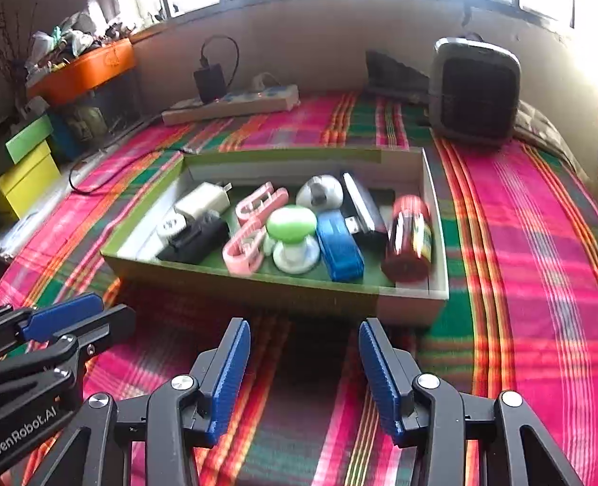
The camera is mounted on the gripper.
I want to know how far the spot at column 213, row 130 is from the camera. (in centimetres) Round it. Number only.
42
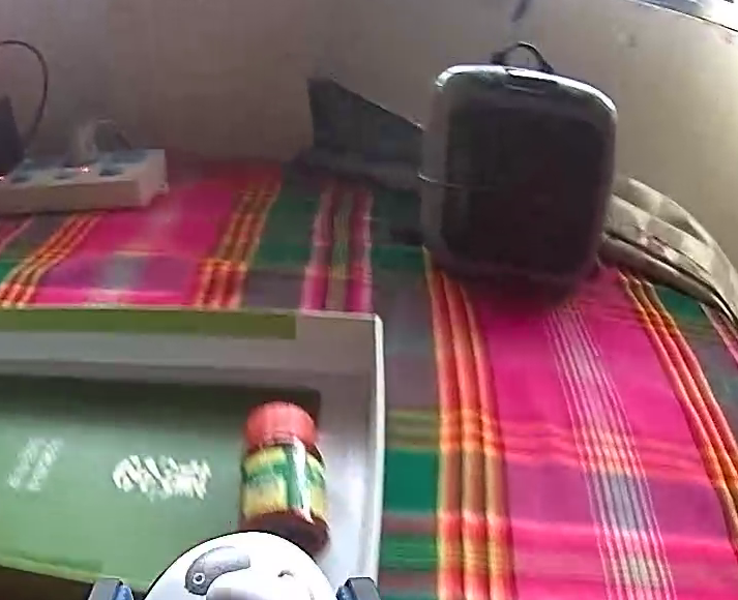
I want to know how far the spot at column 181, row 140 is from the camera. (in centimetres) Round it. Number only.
57
